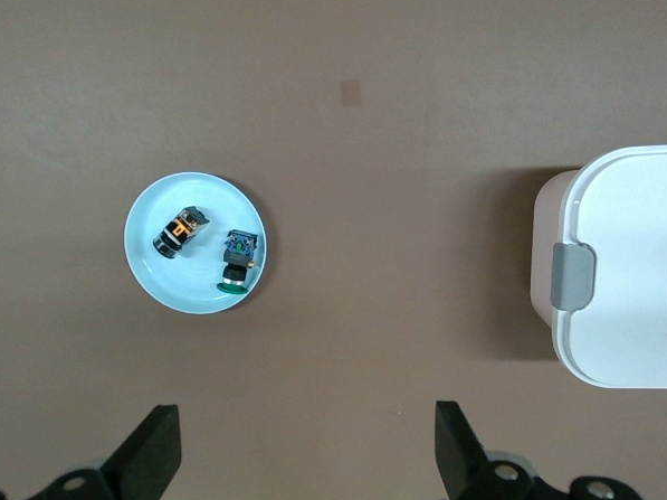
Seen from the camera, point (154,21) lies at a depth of 0.524 meters.
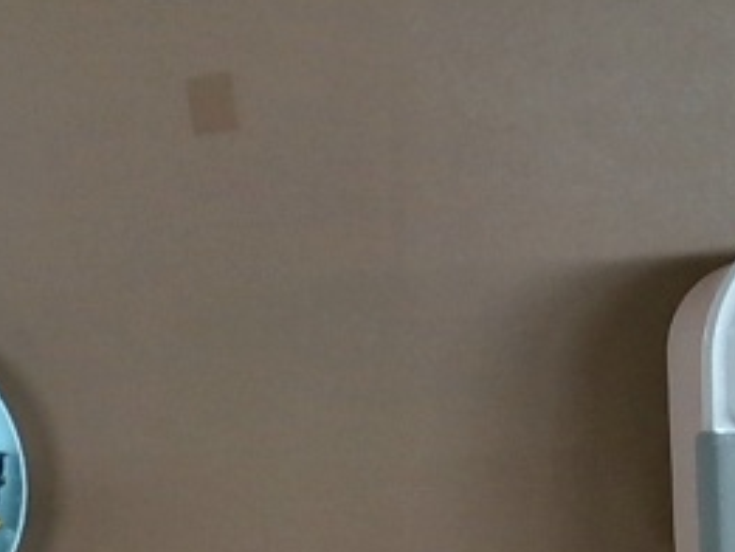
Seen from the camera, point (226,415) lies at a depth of 0.573 meters.
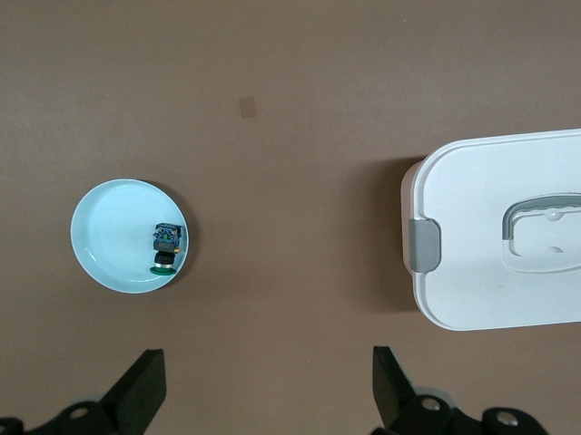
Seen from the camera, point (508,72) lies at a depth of 0.529 meters.
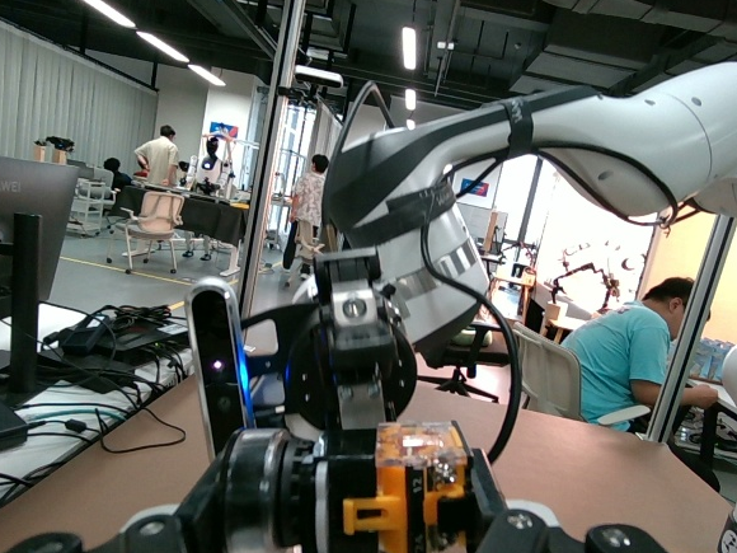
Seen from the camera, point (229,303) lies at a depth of 0.276 meters.
